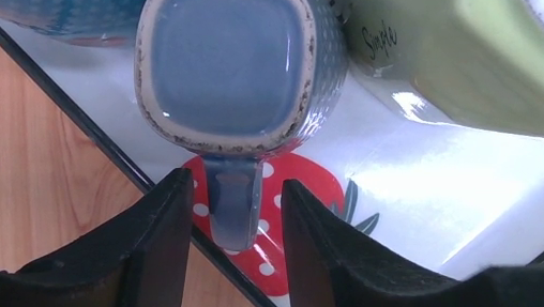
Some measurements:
1. depth from camera for point (54, 193)
[centimeters]
21.1 cm
2. Tell me the distance between the camera and point (61, 226). [centimeters]
21.3 cm
3. What distance is point (494, 70) from the camera at? [centimeters]
8.8 cm
